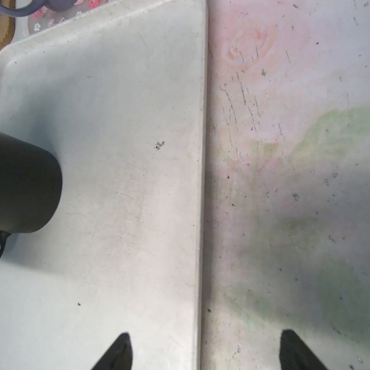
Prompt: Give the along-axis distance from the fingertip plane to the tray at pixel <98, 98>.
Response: Approx. 0.181 m.

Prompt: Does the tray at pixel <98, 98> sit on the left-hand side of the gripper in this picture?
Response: Yep

